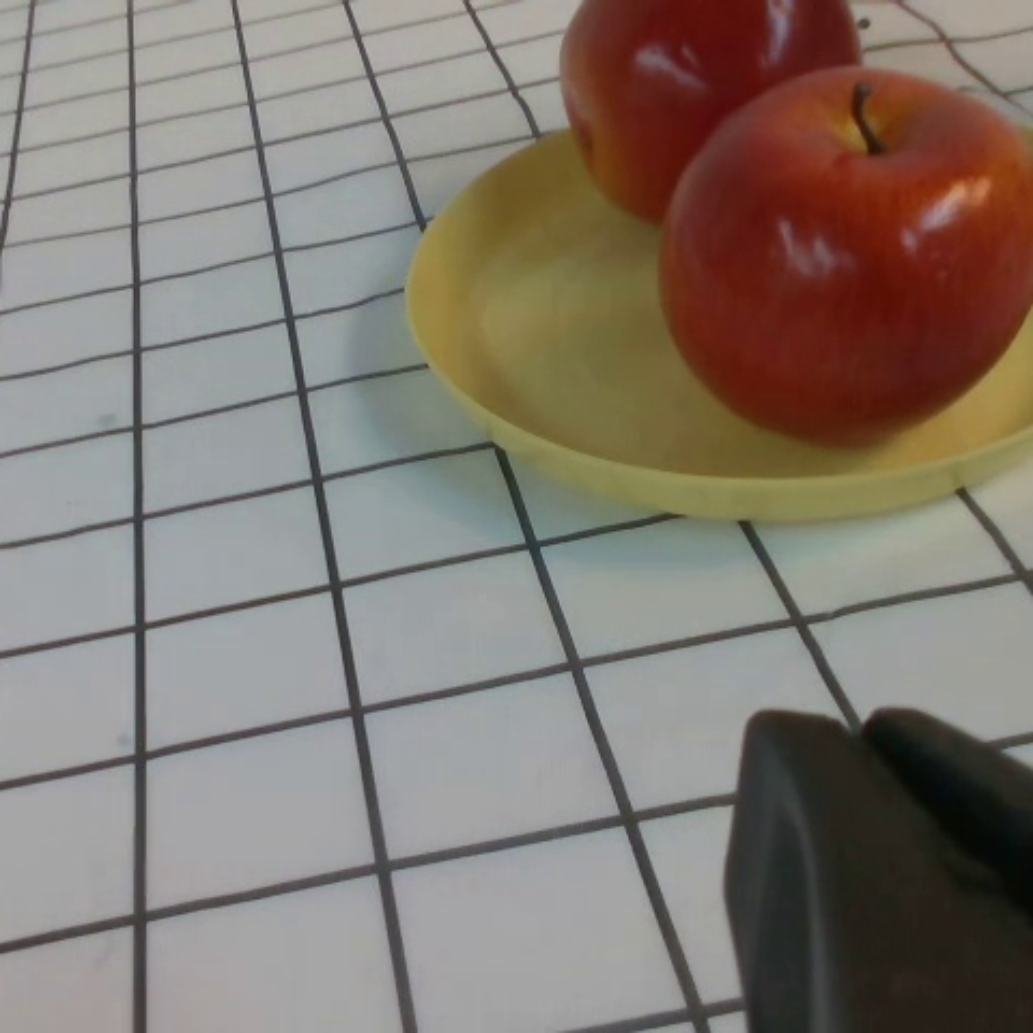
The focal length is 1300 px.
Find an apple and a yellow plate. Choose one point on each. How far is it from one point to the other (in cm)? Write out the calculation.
Apple: at (848, 252), depth ≈ 25.8 cm
Yellow plate: at (532, 295), depth ≈ 37.5 cm
Gap in the image plane ≈ 4.7 cm
Depth gap = 37.5 - 25.8 = 11.7 cm
Distance = √(gap in the image plane² + depth gap²) = √(4.7² + 11.7²) = 12.6 cm
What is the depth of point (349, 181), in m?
0.452
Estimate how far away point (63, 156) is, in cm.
50.8
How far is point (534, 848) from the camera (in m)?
0.248
